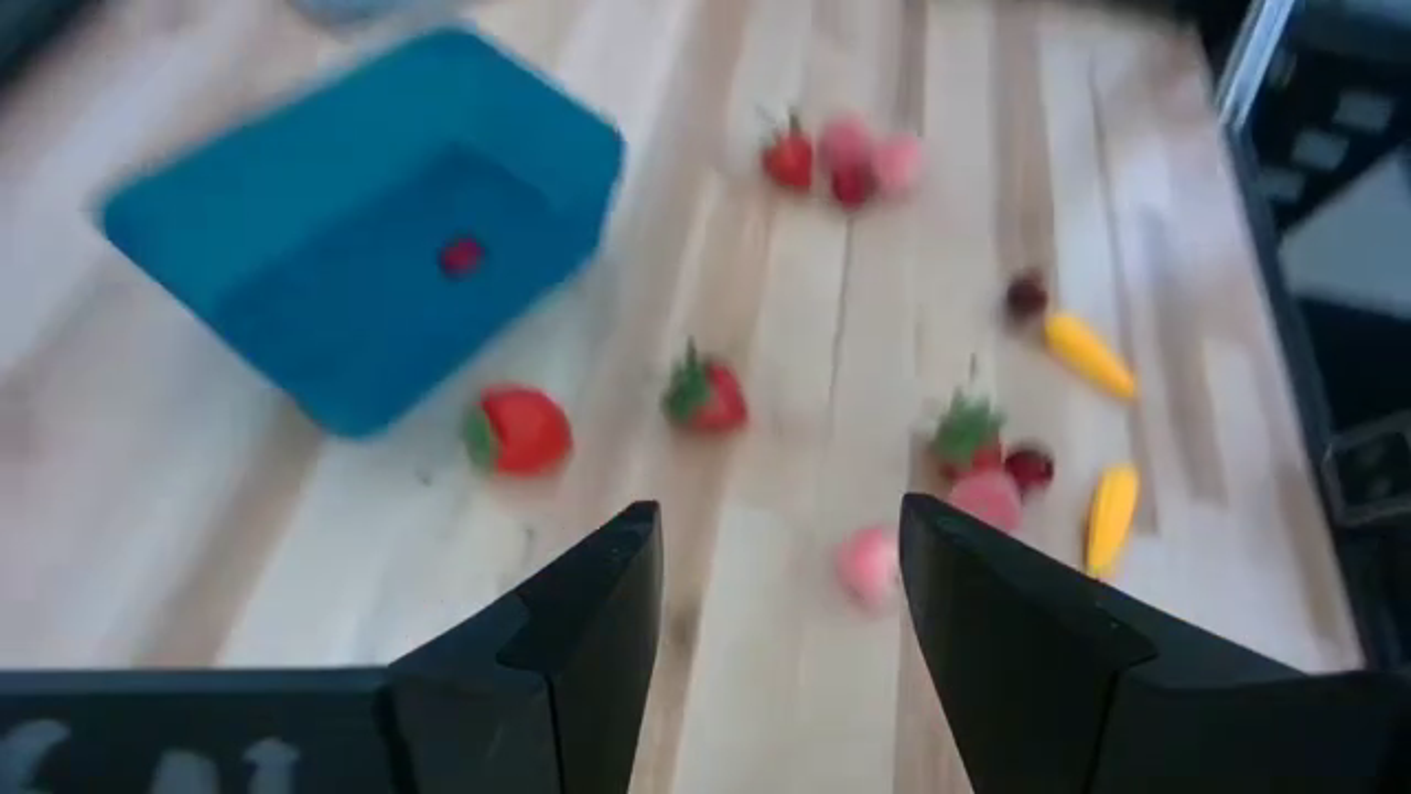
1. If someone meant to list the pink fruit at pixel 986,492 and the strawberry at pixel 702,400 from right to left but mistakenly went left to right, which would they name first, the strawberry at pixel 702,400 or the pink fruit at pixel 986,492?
the strawberry
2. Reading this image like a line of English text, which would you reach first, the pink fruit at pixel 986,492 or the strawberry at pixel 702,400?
the strawberry
